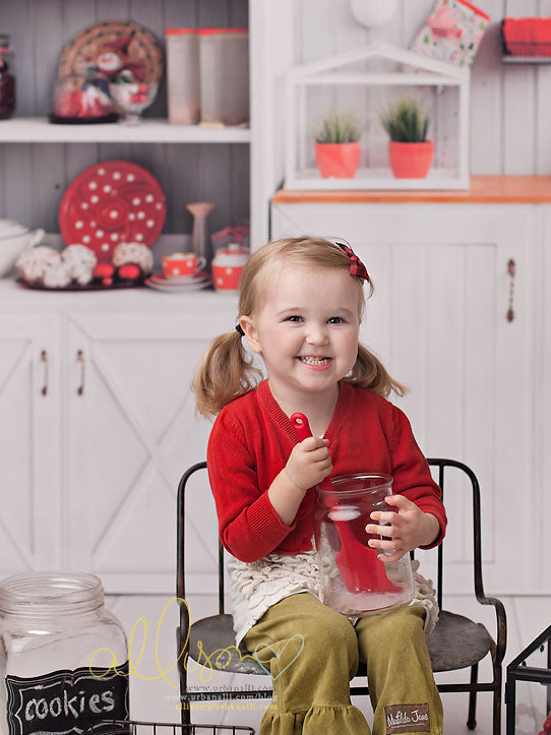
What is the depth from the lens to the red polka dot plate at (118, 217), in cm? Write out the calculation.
Edges: (58, 211), (165, 211)
Real size across the view ≈ 29.1 cm
Apparent size = 165 - 58 = 107 px
Focal length ≈ 1290 px
Depth = focal length · real size / apparent size = 1290 · 29.1 / 107 = 350.8 cm
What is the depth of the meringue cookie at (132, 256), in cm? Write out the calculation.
Edges: (111, 260), (153, 260)
Real size across the view ≈ 11.0 cm
Apparent size = 153 - 111 = 42 px
Depth = focal length · real size / apparent size = 1290 · 11.0 / 42 = 337.9 cm
